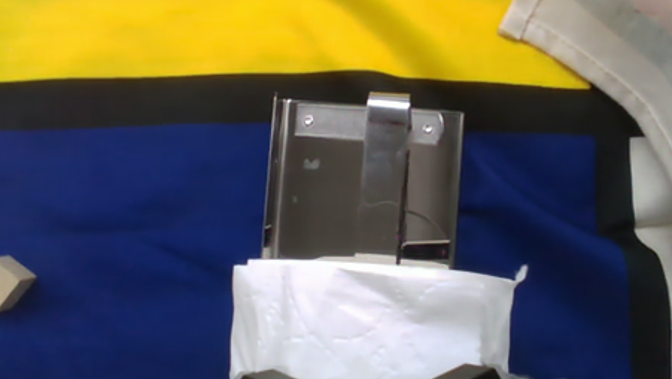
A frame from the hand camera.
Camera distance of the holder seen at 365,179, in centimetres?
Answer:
29.7 centimetres.
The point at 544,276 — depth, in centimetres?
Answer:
35.5 centimetres.
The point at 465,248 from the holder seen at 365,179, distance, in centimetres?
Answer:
9.1 centimetres.
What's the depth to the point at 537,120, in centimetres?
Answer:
36.4 centimetres.
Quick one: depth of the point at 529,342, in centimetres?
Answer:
35.4 centimetres.
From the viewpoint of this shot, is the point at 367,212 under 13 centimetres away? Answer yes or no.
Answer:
No.
